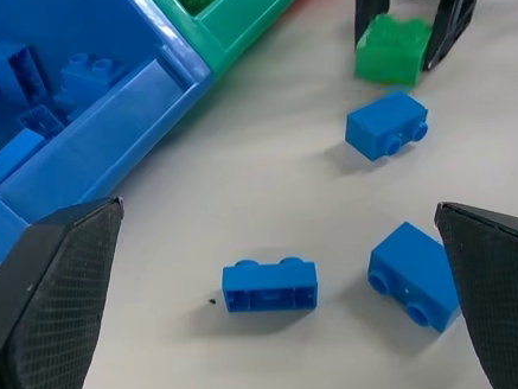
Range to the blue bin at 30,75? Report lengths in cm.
25.8

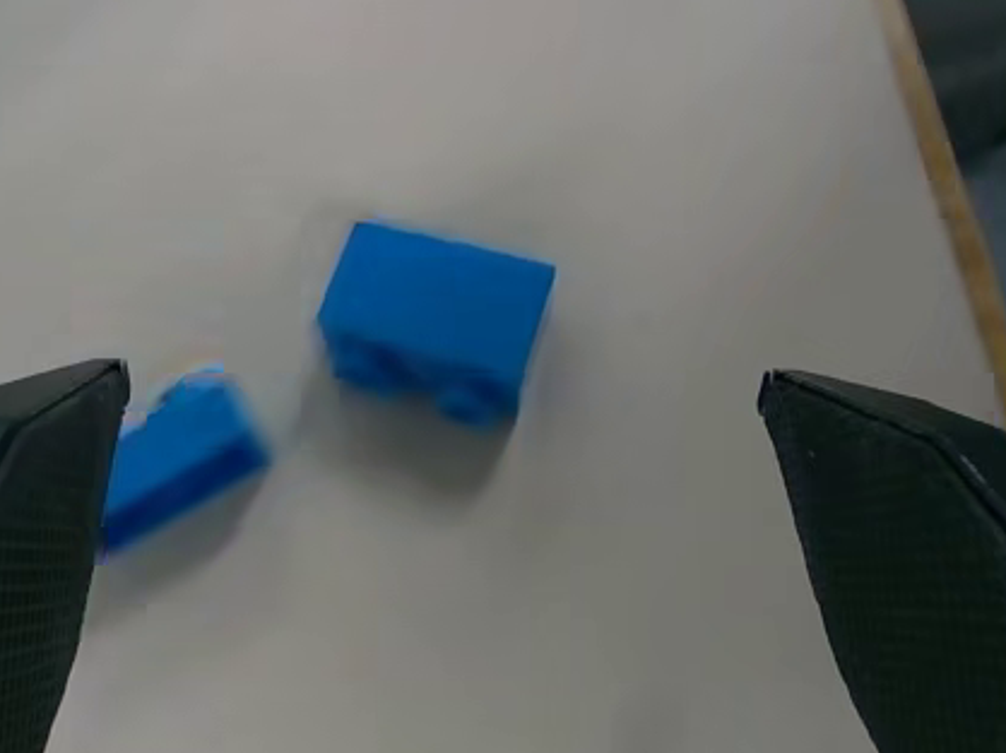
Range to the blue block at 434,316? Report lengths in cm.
14.2

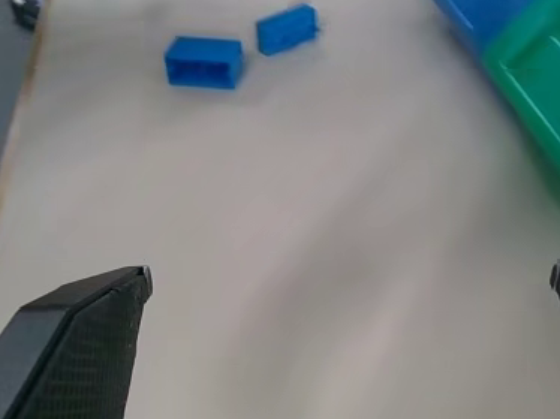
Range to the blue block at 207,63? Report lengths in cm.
26.3

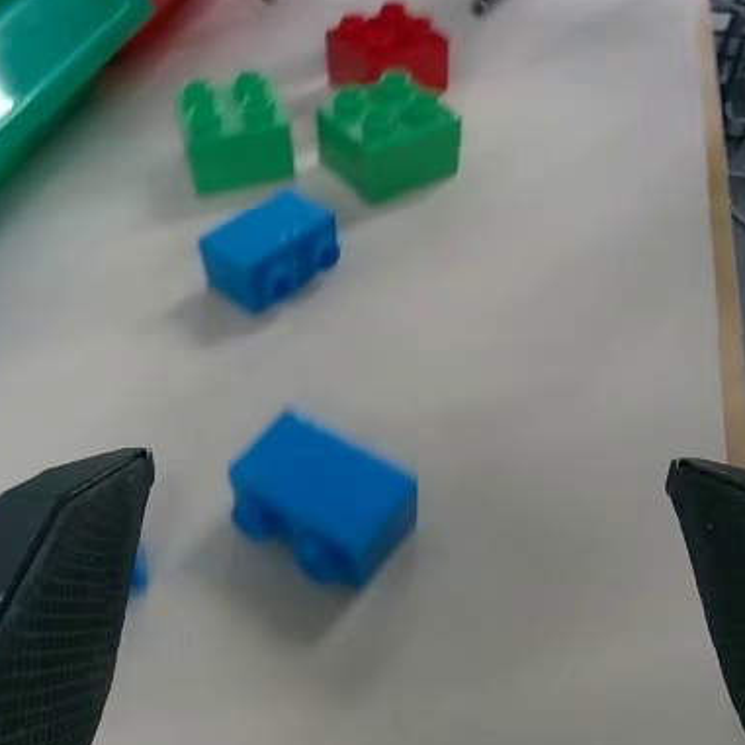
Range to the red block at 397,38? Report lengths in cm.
26.2

